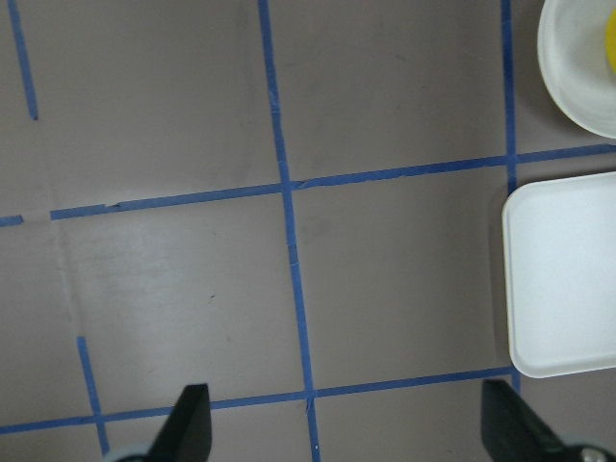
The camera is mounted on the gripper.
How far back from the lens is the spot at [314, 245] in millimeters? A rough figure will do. From the viewpoint of this photo, the spot at [314, 245] is 482 mm away.
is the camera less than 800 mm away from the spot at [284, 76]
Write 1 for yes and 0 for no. 1
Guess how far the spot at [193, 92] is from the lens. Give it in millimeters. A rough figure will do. In this image, the depth of the spot at [193, 92] is roughly 451 mm.
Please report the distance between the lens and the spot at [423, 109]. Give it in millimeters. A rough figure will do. The spot at [423, 109] sits 457 mm from the camera.
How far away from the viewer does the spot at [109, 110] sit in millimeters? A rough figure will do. The camera depth at the spot at [109, 110] is 452 mm.
